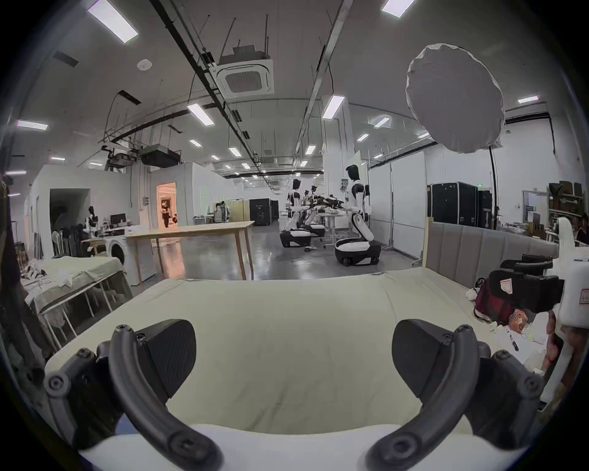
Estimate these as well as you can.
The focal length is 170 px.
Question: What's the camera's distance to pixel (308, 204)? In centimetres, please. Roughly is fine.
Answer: 394 cm

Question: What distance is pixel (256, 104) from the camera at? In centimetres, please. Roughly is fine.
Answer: 537 cm

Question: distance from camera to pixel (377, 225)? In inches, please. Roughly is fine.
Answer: 148 in

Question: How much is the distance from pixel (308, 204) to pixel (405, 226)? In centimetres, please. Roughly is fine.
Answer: 215 cm

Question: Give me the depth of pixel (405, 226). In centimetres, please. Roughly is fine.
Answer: 274 cm

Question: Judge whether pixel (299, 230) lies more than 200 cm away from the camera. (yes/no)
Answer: Yes

